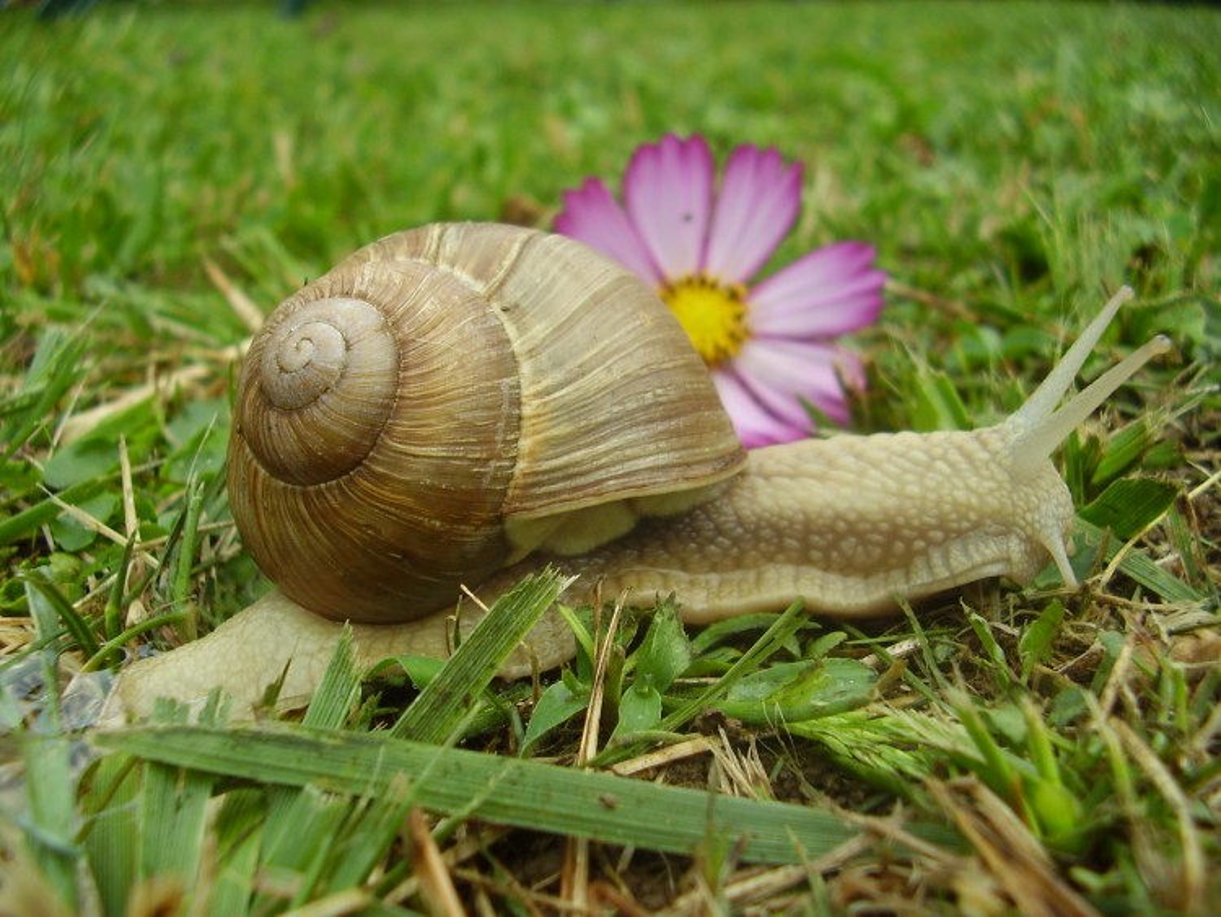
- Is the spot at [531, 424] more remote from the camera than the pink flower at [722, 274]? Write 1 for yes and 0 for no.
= 0
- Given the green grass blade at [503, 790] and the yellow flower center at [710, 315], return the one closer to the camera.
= green grass blade
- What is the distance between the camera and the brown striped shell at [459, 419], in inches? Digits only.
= 4.1
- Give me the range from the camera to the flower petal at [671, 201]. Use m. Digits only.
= 0.134
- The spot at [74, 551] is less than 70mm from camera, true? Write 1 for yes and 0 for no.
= 0
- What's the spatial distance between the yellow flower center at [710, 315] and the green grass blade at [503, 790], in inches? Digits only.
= 2.4
